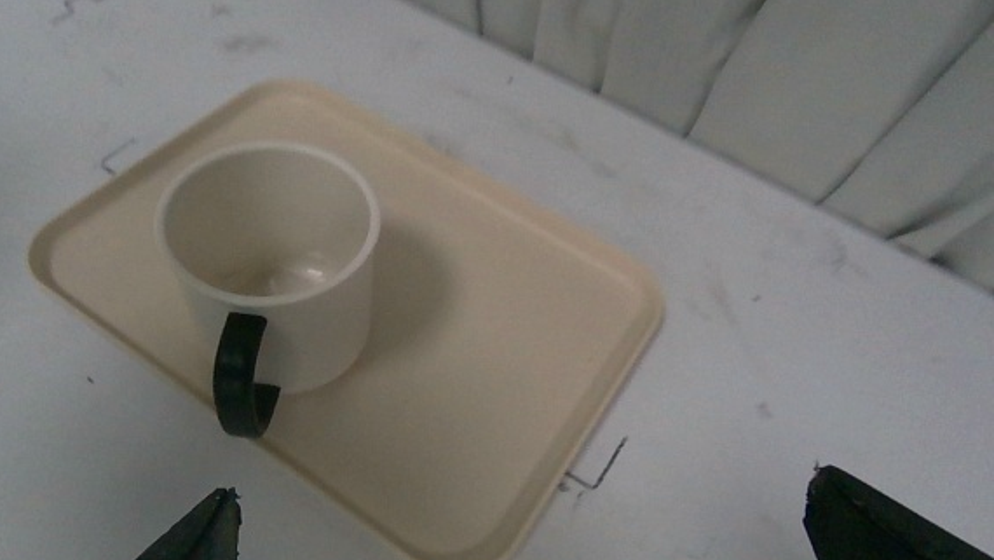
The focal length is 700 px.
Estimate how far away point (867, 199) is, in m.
0.442
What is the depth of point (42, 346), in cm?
35.5
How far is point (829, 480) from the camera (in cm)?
9.5
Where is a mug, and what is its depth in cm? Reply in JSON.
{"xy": [267, 227], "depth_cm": 36.3}
